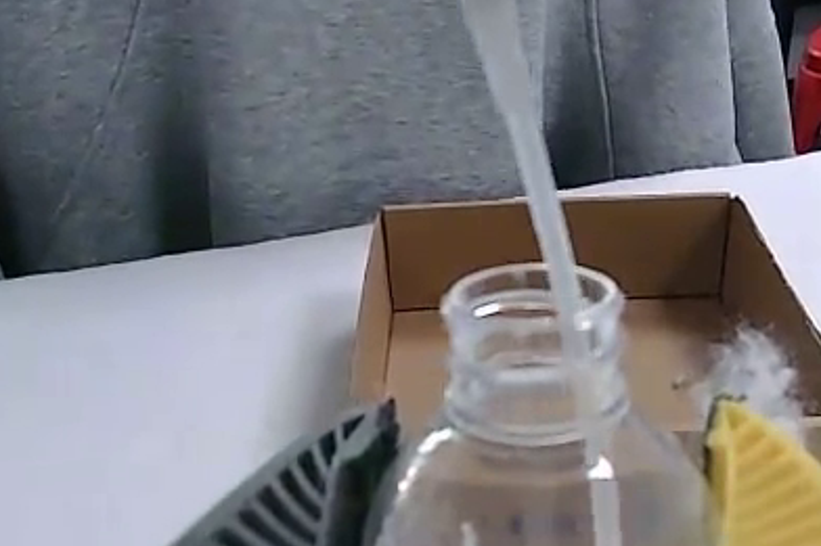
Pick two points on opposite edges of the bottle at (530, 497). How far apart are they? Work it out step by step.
Physical size ≈ 4.0 cm
Edge pixels: (380, 497), (708, 497)
Size in pixels = 708 − 380 = 328 px
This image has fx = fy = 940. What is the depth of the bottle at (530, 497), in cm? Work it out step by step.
Depth = focal length × physical size ÷ size in pixels = 940 × 4.0 ÷ 328 = 11.5 cm
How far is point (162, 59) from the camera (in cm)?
47.5
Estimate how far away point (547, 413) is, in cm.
11.1
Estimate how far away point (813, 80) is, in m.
1.573
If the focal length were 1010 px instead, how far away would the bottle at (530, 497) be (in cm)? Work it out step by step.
Depth = focal length × physical size ÷ size in pixels = 1010 × 4.0 ÷ 328 = 12.3 cm
